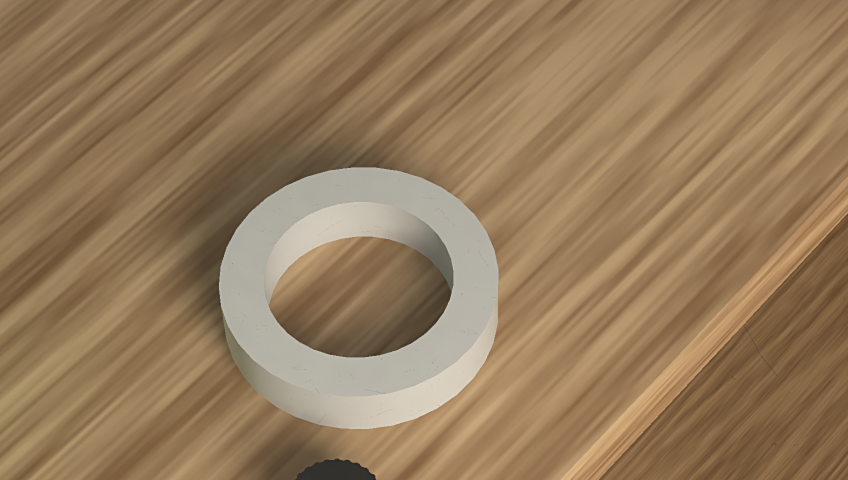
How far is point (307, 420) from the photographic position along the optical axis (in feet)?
2.996

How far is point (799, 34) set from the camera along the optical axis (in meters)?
1.026

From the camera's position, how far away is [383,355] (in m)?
0.902

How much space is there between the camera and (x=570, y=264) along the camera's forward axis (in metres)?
0.955

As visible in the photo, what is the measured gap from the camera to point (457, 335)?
35.71 inches

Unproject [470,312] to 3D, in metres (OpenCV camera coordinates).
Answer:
(0.018, 0.029, 0.913)

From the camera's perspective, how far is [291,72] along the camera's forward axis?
1.019m

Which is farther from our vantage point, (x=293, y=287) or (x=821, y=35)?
(x=821, y=35)

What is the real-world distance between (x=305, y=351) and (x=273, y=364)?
0.014 m

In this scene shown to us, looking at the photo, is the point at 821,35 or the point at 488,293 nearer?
the point at 488,293

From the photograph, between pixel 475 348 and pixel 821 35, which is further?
pixel 821 35

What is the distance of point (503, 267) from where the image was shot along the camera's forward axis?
955mm

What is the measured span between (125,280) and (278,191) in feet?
0.241

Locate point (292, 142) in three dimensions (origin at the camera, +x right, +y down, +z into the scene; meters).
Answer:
(-0.057, -0.042, 0.996)

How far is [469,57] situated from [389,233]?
10.5 cm

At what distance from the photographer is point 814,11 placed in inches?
40.70

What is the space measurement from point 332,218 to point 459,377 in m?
0.091

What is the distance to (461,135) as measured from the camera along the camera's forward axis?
3.269ft

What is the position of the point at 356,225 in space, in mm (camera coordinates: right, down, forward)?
(-28, -6, 959)

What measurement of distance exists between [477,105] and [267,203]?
4.49 inches

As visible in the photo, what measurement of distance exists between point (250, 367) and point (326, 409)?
3.5cm
